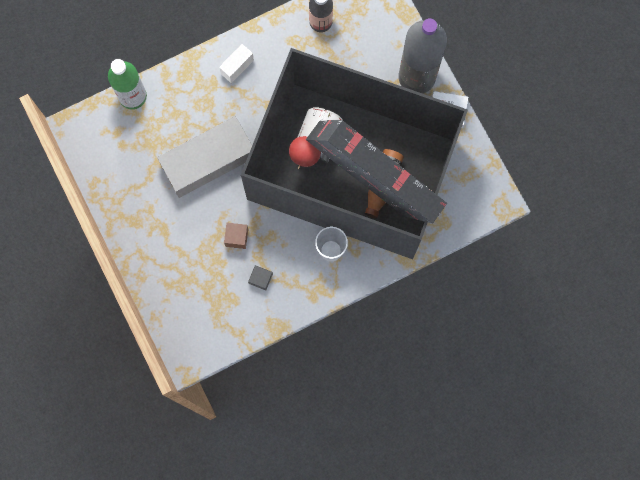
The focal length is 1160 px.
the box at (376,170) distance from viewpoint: 8ft
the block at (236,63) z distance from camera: 9ft
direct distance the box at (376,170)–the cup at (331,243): 1ft
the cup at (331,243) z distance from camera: 9ft
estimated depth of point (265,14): 9ft
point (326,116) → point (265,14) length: 1ft
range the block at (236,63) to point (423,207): 2ft
